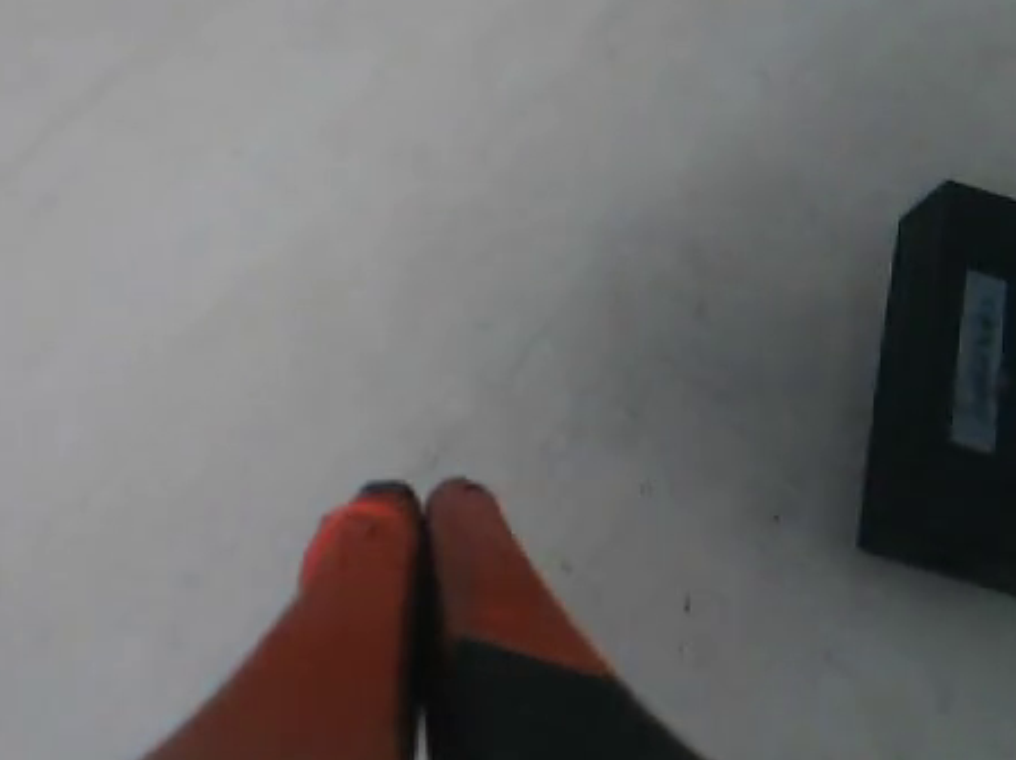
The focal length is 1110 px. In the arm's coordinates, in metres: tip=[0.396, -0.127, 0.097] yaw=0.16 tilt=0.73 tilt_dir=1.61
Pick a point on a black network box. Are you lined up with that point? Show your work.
Black network box: pixel (1005, 451)
Going straight down, the gripper lands at: (364, 623)
Offset right in the picture ~ 0.127 m
Offset up in the picture ~ 0.033 m
Picture right, in the arm's axes = (cos(yaw), sin(yaw)) = (cos(0.16), sin(0.16)) = (0.987, 0.159)
Picture up, in the arm's axes = (-sin(yaw), cos(yaw)) = (-0.159, 0.987)
Move = offset right * picture right + offset up * picture up = 0.127 * (0.987, 0.159) + 0.033 * (-0.159, 0.987) = (0.120, 0.053) m
New position = tip + move = (0.396, -0.127) + (0.120, 0.053) = (0.516, -0.074) m
Length of the move = sqrt(0.120**2 + 0.053**2) = 0.131 m
Lined up (within 0.02 m)? 0.131 >= 0.02, so no
